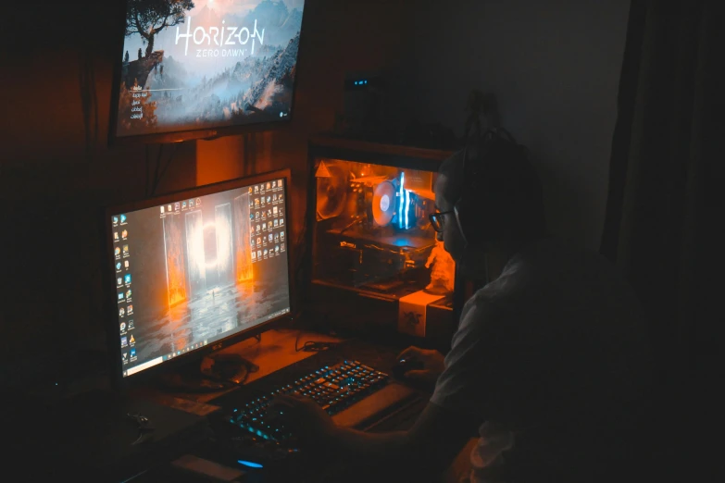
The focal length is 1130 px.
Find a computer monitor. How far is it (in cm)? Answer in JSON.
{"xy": [197, 272], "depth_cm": 236.8}
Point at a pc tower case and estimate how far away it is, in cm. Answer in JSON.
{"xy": [377, 241], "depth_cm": 286.1}
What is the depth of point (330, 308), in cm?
287.5
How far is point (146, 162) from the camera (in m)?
2.48
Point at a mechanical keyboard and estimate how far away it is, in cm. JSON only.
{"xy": [317, 389], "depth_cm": 234.2}
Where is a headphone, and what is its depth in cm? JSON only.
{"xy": [485, 185], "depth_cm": 204.3}
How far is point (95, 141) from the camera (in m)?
2.36
